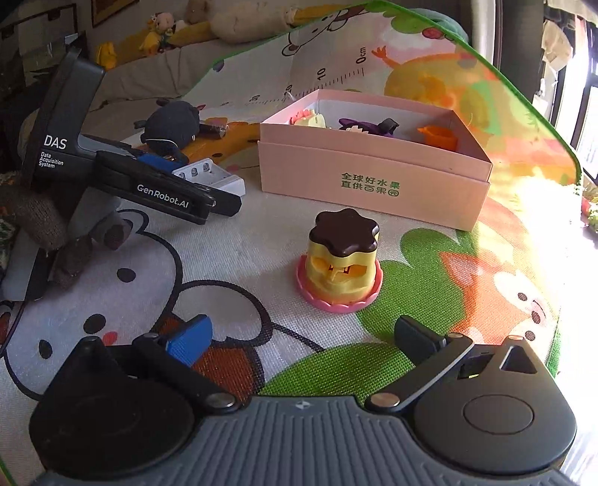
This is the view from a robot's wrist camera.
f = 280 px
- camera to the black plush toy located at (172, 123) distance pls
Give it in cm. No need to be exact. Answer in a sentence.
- It's about 31 cm away.
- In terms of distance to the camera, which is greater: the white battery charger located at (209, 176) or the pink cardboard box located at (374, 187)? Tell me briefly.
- The white battery charger, by depth.
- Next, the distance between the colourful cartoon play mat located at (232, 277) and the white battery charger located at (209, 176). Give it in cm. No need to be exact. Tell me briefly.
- Close to 14 cm.
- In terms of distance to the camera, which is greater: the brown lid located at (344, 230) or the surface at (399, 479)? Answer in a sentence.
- I'd go with the brown lid located at (344, 230).
